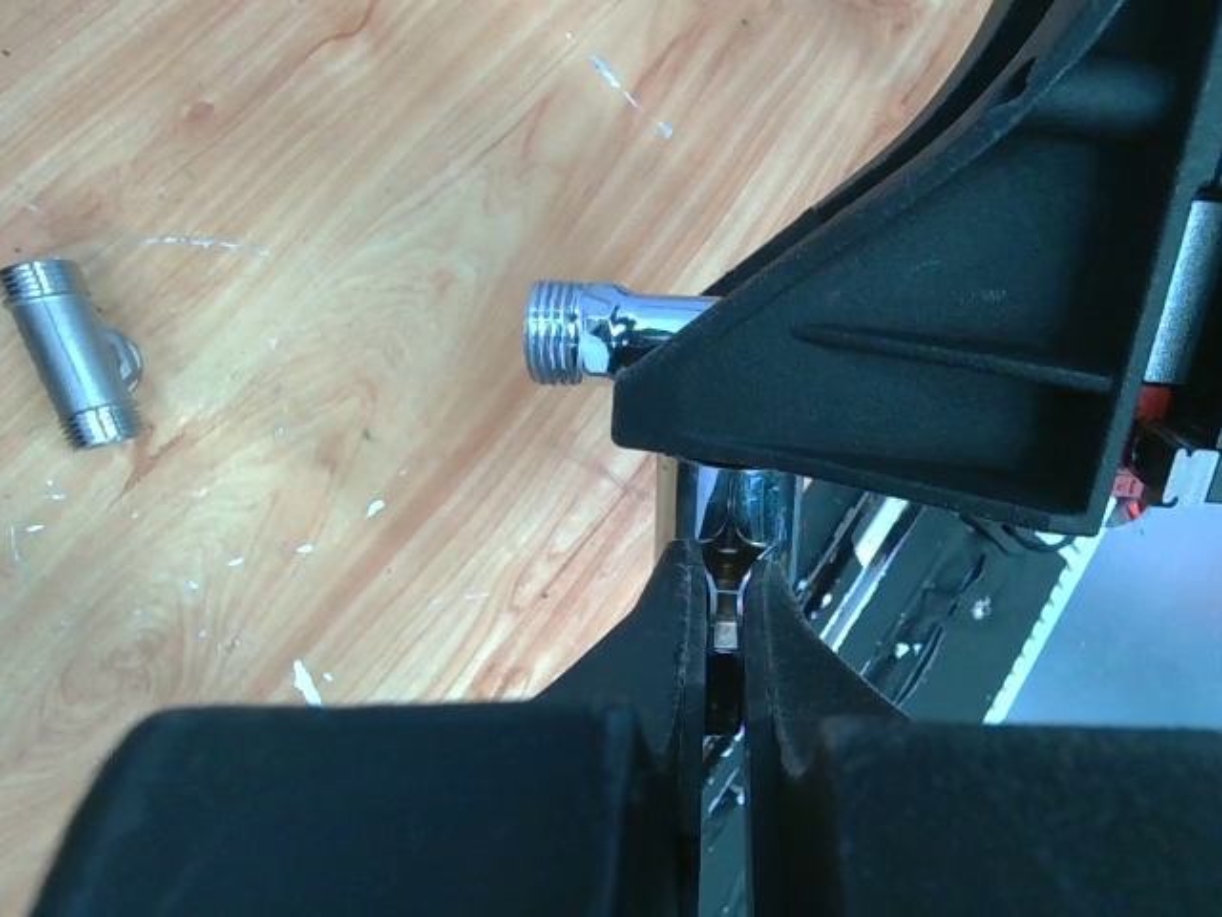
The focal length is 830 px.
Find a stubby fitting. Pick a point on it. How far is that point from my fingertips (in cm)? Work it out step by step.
Where the fingertips would meet: pixel (728, 570), depth ≈ 14.9 cm
Stubby fitting: pixel (84, 358), depth ≈ 22.9 cm
Forward = object depth − fingertip depth = 22.9 − 14.9 = 8.0 cm
Right of the fingertips ≈ -18.2 cm
Down from the fingertips ≈ -4.9 cm
Total distance = √(forward² + right² + down²) = √(8.0² + (-18.2)² + (-4.9)²) = 20.5 cm
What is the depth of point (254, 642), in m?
0.275
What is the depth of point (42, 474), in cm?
24.9
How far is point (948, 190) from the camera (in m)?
0.121
